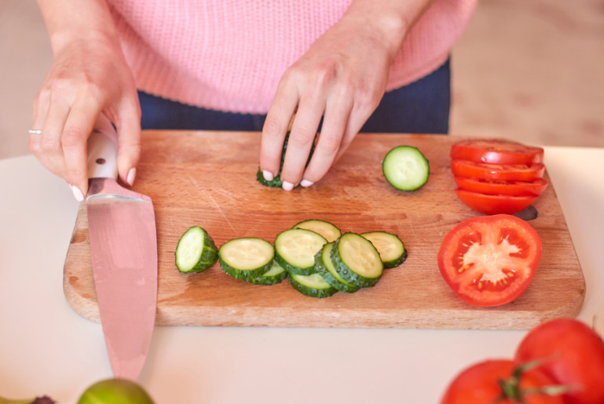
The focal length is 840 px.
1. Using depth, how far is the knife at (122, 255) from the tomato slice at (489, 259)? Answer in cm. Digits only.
26.0
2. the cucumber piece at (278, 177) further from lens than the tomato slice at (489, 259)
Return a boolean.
True
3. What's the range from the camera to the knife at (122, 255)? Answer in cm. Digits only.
60.3
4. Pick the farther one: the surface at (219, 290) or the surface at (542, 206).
surface at (542, 206)
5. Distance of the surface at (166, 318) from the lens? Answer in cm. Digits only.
57.8
